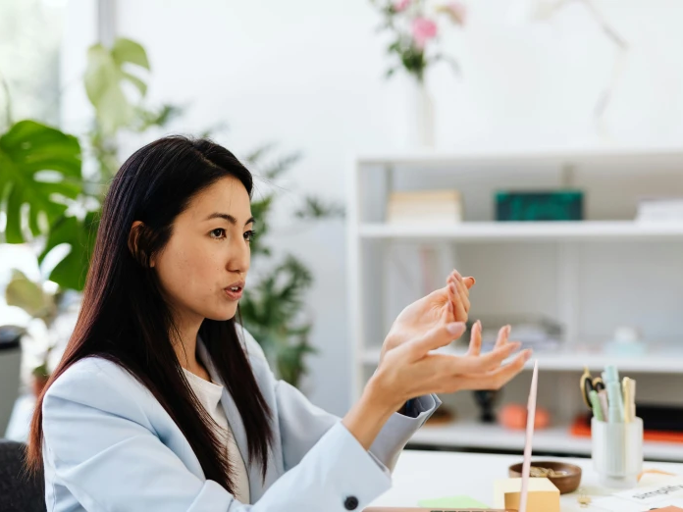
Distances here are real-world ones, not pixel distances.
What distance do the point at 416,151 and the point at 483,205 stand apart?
43 centimetres

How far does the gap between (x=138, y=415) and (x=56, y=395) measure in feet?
0.34

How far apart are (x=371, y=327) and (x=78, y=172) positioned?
1.19 metres

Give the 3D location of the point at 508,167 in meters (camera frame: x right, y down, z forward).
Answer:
(0.57, -0.31, 2.79)

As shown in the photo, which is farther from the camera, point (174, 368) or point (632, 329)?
point (632, 329)

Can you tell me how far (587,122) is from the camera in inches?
107

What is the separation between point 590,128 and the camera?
2693 millimetres

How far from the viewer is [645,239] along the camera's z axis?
8.68ft

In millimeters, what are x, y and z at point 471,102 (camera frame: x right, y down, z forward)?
(448, -530, 2795)

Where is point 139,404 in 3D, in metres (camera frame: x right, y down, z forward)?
(-0.25, 0.18, 0.99)

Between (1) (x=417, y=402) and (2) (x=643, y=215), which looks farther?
(2) (x=643, y=215)

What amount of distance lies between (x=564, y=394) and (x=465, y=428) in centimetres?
41

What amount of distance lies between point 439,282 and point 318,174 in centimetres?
63

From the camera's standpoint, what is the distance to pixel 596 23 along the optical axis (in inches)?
107

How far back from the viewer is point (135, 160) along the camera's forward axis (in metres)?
1.10

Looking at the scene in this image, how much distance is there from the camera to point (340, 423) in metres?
0.88

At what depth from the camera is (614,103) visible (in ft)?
8.81

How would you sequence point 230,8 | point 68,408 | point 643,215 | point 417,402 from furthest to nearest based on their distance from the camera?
point 230,8
point 643,215
point 417,402
point 68,408

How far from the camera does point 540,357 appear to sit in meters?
2.47

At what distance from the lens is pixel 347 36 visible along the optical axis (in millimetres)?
2909

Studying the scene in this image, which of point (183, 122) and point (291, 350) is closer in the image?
point (291, 350)

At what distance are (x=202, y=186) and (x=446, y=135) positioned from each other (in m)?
1.84

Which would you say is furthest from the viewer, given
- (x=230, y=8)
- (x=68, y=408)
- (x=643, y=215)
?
(x=230, y=8)
